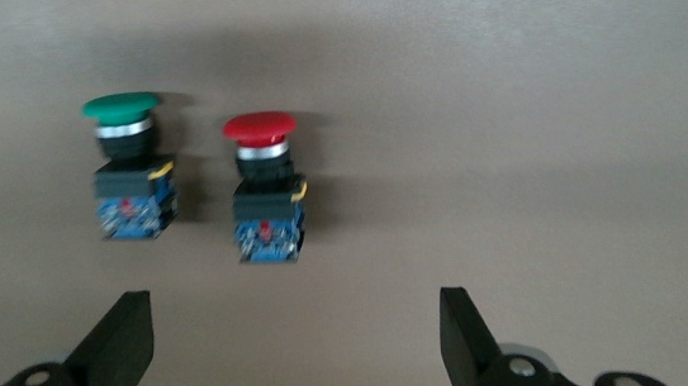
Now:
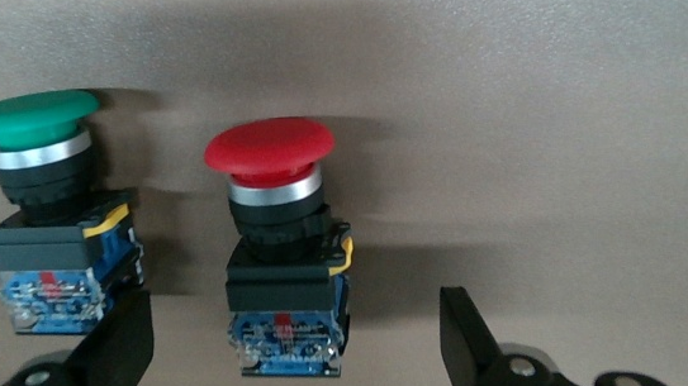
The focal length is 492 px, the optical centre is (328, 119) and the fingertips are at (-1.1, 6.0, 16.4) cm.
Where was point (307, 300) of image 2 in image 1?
[279, 213]
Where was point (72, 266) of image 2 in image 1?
[142, 195]
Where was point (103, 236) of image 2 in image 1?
[158, 179]
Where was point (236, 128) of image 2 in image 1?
[239, 116]
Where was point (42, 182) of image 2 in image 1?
[124, 146]
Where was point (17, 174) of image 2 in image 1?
[111, 140]
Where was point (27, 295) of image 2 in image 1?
[113, 213]
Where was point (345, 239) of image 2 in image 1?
[302, 182]
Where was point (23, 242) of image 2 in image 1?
[112, 180]
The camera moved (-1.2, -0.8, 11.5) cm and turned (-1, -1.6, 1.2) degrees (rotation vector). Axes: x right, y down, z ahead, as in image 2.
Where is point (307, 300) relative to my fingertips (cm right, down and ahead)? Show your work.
In image 1: (279, 213)
Lens distortion: small
Without the rotation = (279, 213) rotated by (1, 1.6, -1.2) degrees = (295, 205)
Shift in y = 205 − 300 = -95 px
Pixels from centre = 205 − 119 = 86 px
Depth = (focal length × move down − pixels from centre × move ahead) ÷ shift = (492 × (-0.8) − 86 × 11.5) ÷ (-95) = (-393.6 − 989) ÷ (-95) = -1382.6 ÷ (-95) = 14.6 cm
Right of the camera = (x − centre x) × depth ÷ focal length = (307 − 328) × 14.6 ÷ 492 = -0.6 cm
Down from the camera = (y − centre y) × depth ÷ focal length = (300 − 119) × 14.6 ÷ 492 = 5.4 cm
From the fingertips = (right, down, depth) − fingertips = (-0.6, 5.4, 14.6) − (-1.1, 6.0, 16.4) = (0.5, -0.6, -1.8) cm
Would closing now pinch that exact spot? yes
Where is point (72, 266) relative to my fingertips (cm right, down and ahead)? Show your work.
In image 1: (142, 195)
Lens distortion: small
Without the rotation = (142, 195) rotated by (1, 1.6, -1.2) degrees = (160, 189)
Shift in x = 160 − 72 = 88 px
Pixels from centre = 160 − 328 = -168 px
Depth = (focal length × move right − pixels from centre × move ahead) ÷ shift = (492 × (-1.2) − (-168) × 11.5) ÷ 88 = (-590.4 − (-1932)) ÷ 88 = 1341.6 ÷ 88 = 15.2 cm
Right of the camera = (x − centre x) × depth ÷ focal length = (72 − 328) × 15.2 ÷ 492 = -7.9 cm
Down from the camera = (y − centre y) × depth ÷ focal length = (266 − 119) × 15.2 ÷ 492 = 4.5 cm
From the fingertips = (right, down, depth) − fingertips = (-7.9, 4.5, 15.2) − (-1.1, 6.0, 16.4) = (-6.8, -1.5, -1.2) cm
Would closing now pinch that exact spot? no
